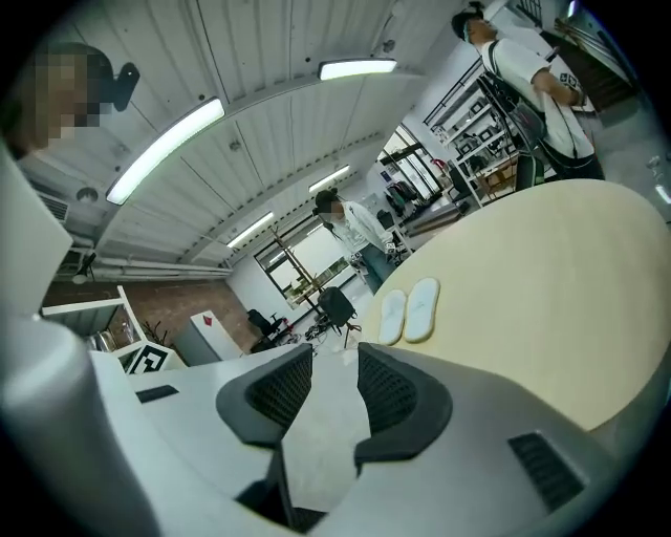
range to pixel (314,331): 293.3 centimetres.
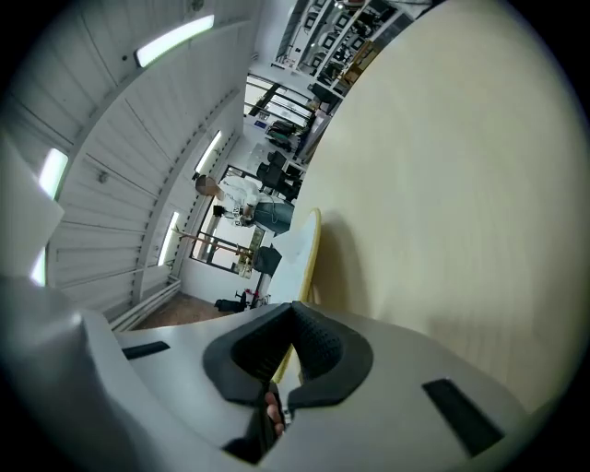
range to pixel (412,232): 10.8 centimetres.
